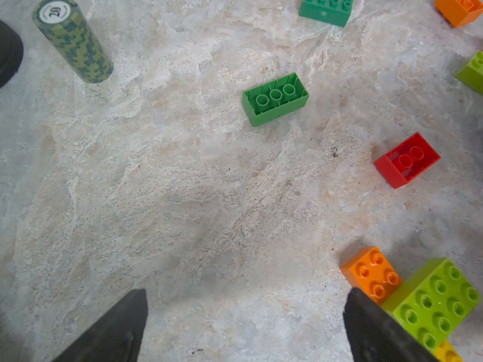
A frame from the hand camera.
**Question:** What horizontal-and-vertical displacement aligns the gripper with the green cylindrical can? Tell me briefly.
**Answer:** About 15.8 centimetres left and 8.7 centimetres up.

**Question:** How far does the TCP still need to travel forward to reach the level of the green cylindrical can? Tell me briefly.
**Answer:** Roughly 17.7 centimetres.

